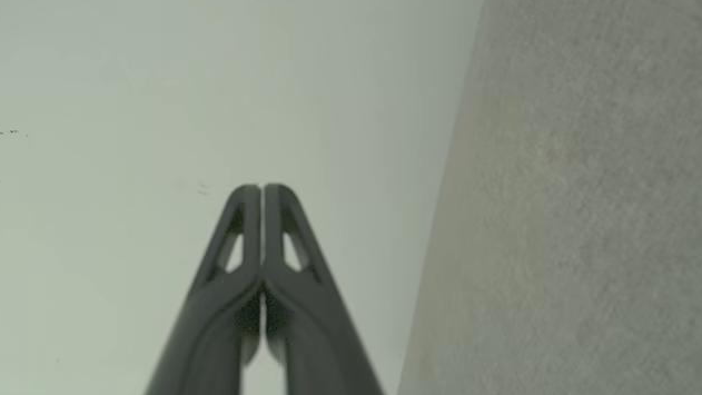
Range to the spot at pixel (57, 155) (mm)? No need to be exact. Spell it out. Six hundred fifty-three millimetres.
hey which is further back, the spot at pixel (639, 97) or the spot at pixel (529, 63) The spot at pixel (529, 63).
How far is the spot at pixel (440, 302) from me, looking through this camera (mm)? No need to be exact. Spell it out. Four hundred fifty-five millimetres.
For this image, determine the depth of the spot at pixel (554, 392). (in mm) No need to be exact. Spell it out. Two hundred eighty-four millimetres.
Estimate the distance from the camera to the spot at pixel (218, 79). (in mm) No need to be exact. Spell it out. Six hundred twenty-four millimetres.
How far is the spot at pixel (455, 384) from me, looking through this camera (mm)? No need to be exact. Spell it out. Four hundred nineteen millimetres.
what's the real distance the spot at pixel (455, 384) to the spot at pixel (57, 155)
(in mm) No need to be exact. Spell it out. Five hundred forty-eight millimetres.
